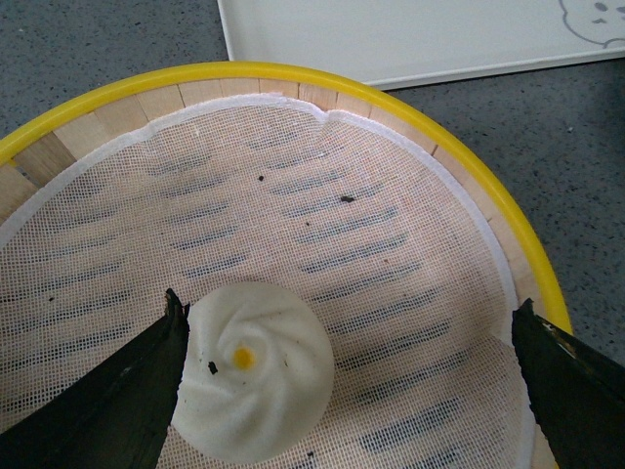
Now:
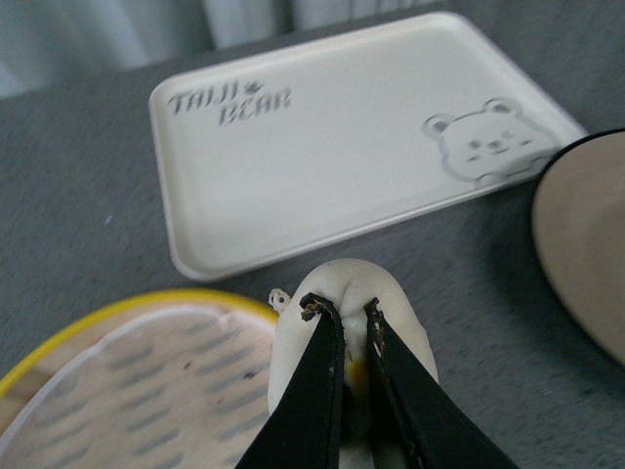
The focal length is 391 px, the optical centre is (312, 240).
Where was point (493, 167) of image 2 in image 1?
[623, 33]
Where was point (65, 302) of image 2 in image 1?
hidden
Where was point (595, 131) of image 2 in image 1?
out of view
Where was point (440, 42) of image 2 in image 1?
out of view
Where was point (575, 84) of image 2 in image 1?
out of view
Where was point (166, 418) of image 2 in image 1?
[233, 237]
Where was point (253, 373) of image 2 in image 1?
[350, 198]
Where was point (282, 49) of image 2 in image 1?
out of view
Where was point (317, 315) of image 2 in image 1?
on the gripper
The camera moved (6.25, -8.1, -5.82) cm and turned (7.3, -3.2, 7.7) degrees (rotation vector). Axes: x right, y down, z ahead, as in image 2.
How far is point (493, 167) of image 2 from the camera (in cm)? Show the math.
Same point in image 1: (623, 33)
Lens distortion: small
With the camera's turn undone = (623, 33) rotated by (-7.3, 3.2, -7.7) degrees = (611, 46)
Parallax in y = 46 - 167 = -121 px
Pixels from centre = 46 - 240 = -194 px
Depth = (focal length * move down - pixels from centre * move ahead) / parallax = (391 * (-8.1) - (-194) * (-5.82)) / (-121) = (-3167.1 - 1129.08) / (-121) = -4296.18 / (-121) = 35.5 cm
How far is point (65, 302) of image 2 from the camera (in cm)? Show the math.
Same point in image 1: hidden, so can't triangulate
Depth: about 29.9 cm
